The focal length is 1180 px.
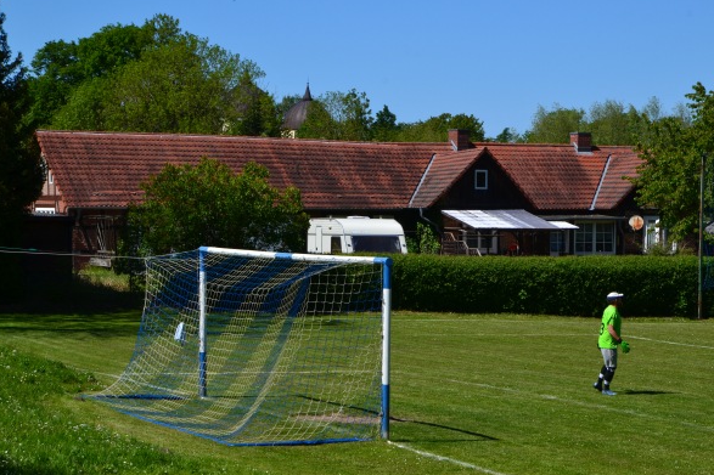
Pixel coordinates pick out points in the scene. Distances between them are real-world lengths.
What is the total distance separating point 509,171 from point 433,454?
149ft

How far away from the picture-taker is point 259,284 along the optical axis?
25.5 m

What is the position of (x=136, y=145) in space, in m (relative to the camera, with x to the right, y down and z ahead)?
(-9.25, -3.88, 49.76)

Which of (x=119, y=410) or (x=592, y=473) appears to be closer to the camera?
(x=592, y=473)

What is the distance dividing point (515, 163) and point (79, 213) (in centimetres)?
2363

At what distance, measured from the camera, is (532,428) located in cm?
1603

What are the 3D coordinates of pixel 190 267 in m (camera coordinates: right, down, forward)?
(-3.56, 0.65, 25.33)

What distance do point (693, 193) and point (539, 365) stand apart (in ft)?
80.6

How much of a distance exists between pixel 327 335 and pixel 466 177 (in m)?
26.8

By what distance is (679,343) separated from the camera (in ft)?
98.0

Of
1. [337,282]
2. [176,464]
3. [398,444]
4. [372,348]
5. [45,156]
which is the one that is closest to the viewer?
[176,464]

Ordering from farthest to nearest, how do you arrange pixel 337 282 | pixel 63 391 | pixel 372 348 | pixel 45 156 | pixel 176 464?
1. pixel 45 156
2. pixel 337 282
3. pixel 372 348
4. pixel 63 391
5. pixel 176 464

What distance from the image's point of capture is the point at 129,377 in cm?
2004

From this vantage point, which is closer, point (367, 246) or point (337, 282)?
point (337, 282)

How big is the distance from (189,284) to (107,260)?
19.9 meters

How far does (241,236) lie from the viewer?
35974 mm

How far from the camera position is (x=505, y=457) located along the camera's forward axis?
14.0 m

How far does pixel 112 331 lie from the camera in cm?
2976

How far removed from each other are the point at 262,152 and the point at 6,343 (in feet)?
95.7

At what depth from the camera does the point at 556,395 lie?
19.4 metres

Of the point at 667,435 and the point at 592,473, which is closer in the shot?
the point at 592,473

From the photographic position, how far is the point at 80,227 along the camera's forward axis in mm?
45704

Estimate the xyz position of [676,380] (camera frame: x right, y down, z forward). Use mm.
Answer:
(5947, 2668, 22008)
